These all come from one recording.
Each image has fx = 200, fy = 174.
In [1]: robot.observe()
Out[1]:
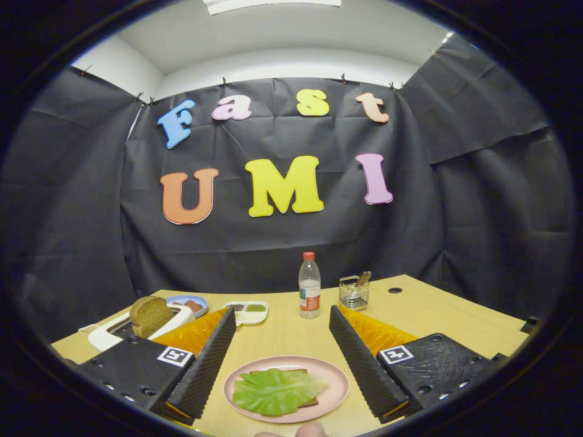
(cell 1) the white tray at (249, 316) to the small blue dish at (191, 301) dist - 0.245 m
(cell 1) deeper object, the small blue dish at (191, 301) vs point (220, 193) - point (220, 193)
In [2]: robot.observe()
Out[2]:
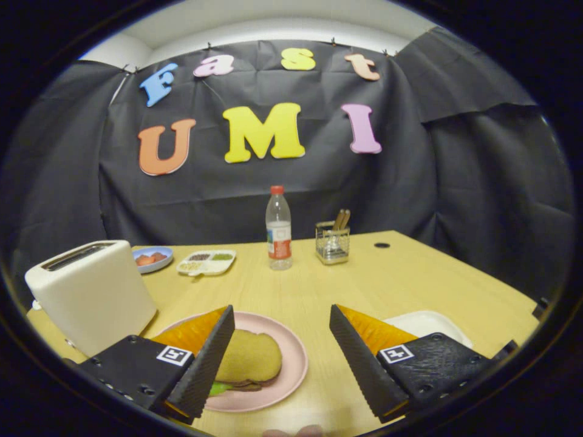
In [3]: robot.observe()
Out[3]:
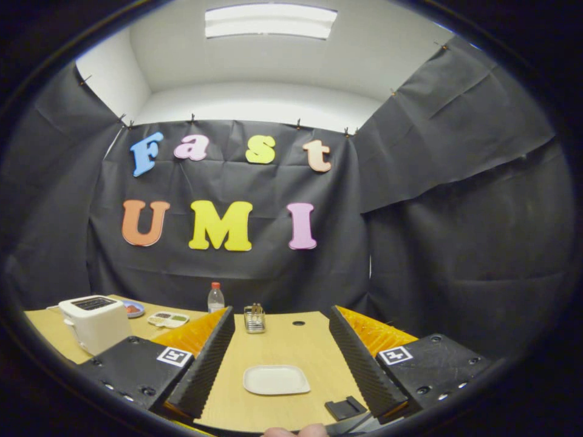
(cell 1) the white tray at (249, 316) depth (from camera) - 0.524 m
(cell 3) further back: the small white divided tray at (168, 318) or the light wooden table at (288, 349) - the small white divided tray
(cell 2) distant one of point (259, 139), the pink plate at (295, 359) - point (259, 139)
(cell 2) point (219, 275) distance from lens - 0.480 m
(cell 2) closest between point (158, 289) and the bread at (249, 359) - the bread at (249, 359)
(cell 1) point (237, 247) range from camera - 0.887 m
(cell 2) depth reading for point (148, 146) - 0.711 m
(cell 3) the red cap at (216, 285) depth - 0.651 m
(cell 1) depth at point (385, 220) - 0.965 m
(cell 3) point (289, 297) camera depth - 1.072 m
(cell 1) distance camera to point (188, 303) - 0.572 m
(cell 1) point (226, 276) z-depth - 0.864 m
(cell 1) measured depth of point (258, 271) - 0.887 m
